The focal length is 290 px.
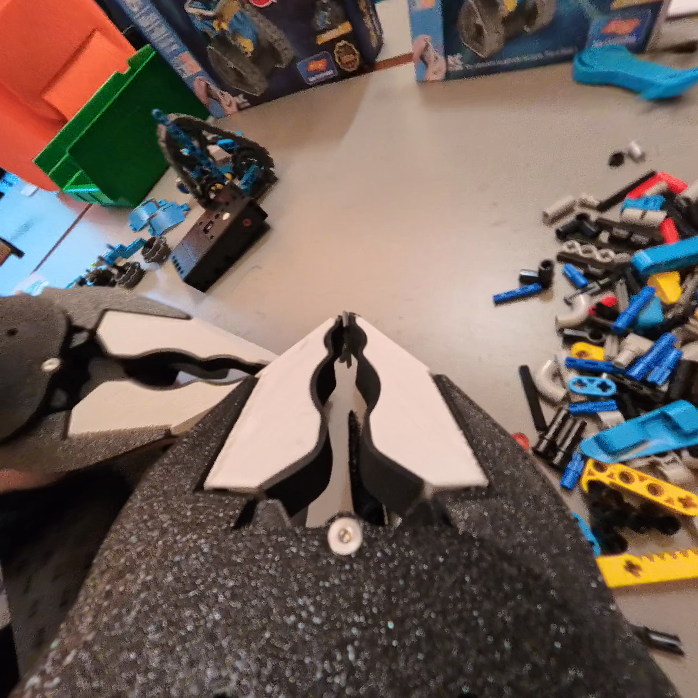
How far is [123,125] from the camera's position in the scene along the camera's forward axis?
0.450 meters

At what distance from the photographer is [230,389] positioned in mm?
148

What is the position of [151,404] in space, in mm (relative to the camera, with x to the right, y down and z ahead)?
(-93, 26, 138)

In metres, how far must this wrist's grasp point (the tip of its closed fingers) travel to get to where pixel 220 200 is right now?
0.239

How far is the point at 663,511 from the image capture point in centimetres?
10.5

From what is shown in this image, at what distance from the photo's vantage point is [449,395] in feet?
0.285

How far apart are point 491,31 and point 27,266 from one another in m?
0.915

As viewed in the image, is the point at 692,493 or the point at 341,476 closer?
the point at 692,493

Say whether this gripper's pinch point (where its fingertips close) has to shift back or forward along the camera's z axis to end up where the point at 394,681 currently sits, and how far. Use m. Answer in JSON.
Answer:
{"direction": "back", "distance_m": 0.115}

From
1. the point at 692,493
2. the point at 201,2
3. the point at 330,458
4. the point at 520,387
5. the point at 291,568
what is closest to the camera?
the point at 291,568

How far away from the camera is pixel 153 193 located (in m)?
0.499

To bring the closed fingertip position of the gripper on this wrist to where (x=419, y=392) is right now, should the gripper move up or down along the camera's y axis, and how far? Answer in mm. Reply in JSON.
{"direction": "down", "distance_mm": 28}

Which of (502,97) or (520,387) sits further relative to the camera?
(502,97)

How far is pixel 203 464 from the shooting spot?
0.223ft

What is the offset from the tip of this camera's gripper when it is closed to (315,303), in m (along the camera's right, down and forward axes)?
(-0.025, -0.021, 0.078)

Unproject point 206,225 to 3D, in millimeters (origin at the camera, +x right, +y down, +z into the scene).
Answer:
(-144, -124, 295)

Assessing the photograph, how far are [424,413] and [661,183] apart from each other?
0.190m

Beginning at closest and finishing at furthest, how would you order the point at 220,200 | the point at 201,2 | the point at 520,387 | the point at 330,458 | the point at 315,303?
1. the point at 330,458
2. the point at 520,387
3. the point at 315,303
4. the point at 220,200
5. the point at 201,2

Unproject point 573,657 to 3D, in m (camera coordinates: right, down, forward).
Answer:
(0.030, 0.041, 0.039)

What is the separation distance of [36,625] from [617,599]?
1.023 ft

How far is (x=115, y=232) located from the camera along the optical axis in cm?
49.5

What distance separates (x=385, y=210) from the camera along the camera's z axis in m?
0.242

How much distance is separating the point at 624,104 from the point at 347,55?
313 millimetres

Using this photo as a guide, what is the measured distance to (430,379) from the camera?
0.093 metres

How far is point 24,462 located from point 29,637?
0.157 meters

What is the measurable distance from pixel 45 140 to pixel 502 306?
2.778 feet

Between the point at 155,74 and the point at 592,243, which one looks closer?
the point at 592,243
